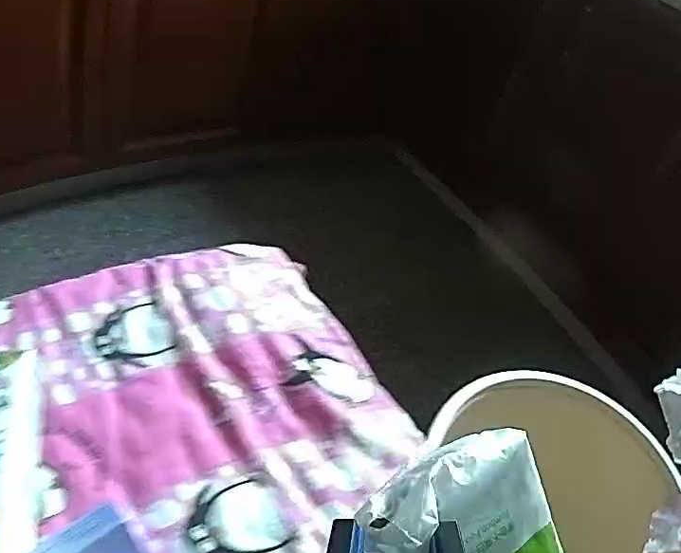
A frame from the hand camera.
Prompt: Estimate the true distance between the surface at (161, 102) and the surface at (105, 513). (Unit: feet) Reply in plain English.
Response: That's roughly 3.8 feet.

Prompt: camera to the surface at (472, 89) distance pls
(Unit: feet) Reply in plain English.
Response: Maybe 4.4 feet.

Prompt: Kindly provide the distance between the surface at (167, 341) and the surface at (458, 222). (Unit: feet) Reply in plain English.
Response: roughly 4.1 feet

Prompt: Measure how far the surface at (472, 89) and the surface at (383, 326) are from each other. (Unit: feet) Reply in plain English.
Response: About 2.1 feet, straight-line.

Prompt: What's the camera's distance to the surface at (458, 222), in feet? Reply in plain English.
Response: Close to 5.0 feet.

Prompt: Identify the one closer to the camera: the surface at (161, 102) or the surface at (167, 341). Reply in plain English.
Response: The nearer one is the surface at (167, 341).

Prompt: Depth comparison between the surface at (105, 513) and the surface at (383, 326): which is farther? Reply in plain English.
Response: That's the surface at (383, 326).

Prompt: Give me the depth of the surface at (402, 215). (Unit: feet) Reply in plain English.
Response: I'd estimate 4.8 feet.

